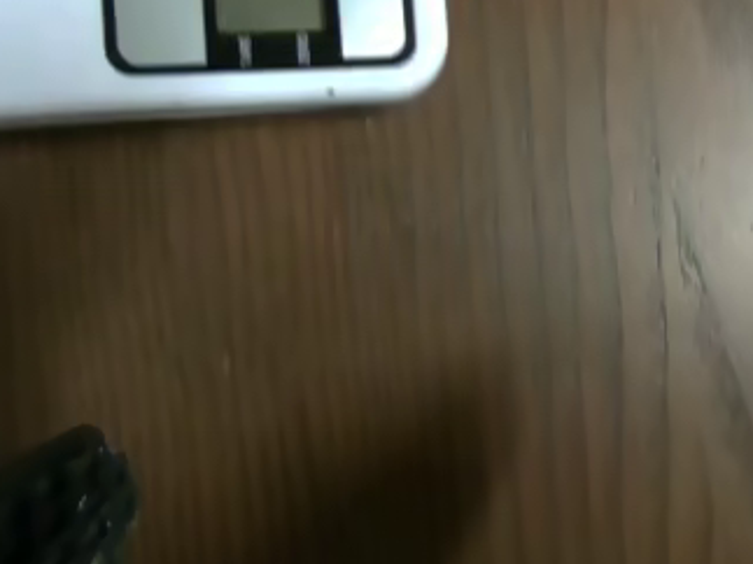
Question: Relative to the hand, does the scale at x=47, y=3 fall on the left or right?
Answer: left

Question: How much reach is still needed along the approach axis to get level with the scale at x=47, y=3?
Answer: Looks like 6.6 centimeters.

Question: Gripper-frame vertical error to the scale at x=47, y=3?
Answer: It's 4.7 centimeters up.

